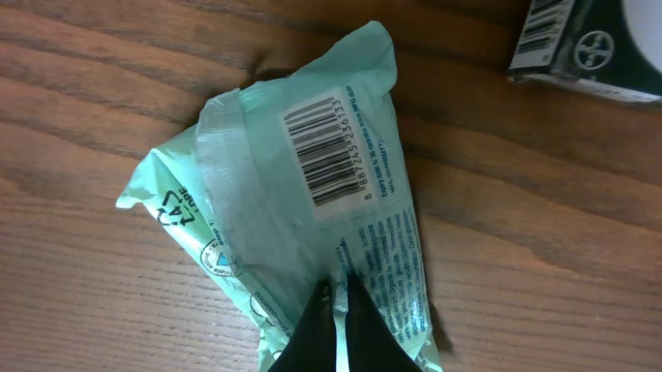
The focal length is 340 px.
In standard image coordinates, where y grows downward, which of the teal snack packet at (x=274, y=190) or the barcode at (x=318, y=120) has the smaller y value?
=> the barcode
Suppose the wrist-camera picture is spun 180 degrees. Of the teal snack packet at (x=274, y=190) or the barcode, which ends up closer to the image's top?
=> the teal snack packet
